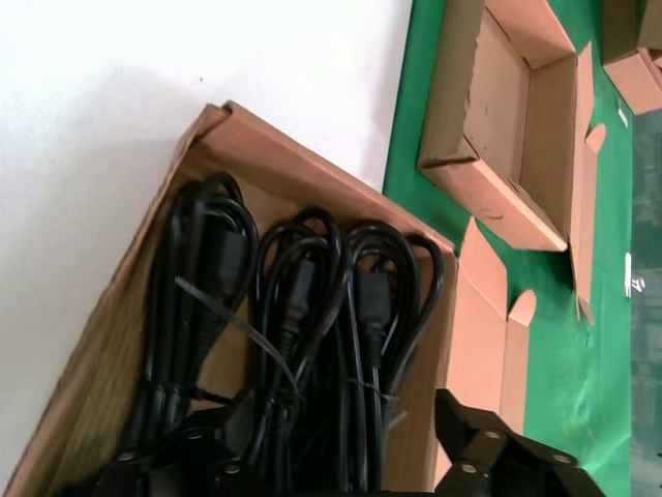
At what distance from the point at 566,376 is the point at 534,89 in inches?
13.53

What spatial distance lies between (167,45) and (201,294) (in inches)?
5.43

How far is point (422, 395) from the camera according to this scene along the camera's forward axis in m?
0.25

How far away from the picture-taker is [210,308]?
189mm

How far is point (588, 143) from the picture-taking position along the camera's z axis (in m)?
0.60

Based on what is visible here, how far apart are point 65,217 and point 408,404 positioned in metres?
0.21

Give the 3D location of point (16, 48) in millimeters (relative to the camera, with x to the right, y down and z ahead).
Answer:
(-137, -87, 174)

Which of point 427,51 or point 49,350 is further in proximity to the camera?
point 427,51

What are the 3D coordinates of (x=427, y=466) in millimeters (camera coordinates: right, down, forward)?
(55, 125, 232)

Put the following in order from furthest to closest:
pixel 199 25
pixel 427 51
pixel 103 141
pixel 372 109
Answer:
1. pixel 427 51
2. pixel 372 109
3. pixel 199 25
4. pixel 103 141

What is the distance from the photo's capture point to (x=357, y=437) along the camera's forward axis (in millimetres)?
211

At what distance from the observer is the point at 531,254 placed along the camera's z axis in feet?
1.49

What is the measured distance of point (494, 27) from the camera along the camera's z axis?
44.6cm

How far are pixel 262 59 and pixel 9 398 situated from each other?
22.2 centimetres

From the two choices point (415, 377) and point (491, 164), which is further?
point (491, 164)

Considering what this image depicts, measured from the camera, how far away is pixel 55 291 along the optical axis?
174mm

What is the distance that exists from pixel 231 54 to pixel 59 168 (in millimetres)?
120

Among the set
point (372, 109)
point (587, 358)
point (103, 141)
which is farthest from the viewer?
point (587, 358)

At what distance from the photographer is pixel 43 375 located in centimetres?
16.9

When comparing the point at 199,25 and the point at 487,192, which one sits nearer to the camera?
the point at 199,25

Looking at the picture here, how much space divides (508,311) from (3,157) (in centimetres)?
41.0

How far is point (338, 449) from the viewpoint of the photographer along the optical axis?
20.8 cm

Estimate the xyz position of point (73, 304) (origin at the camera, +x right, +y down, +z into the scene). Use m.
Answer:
(-0.115, 0.024, 0.178)
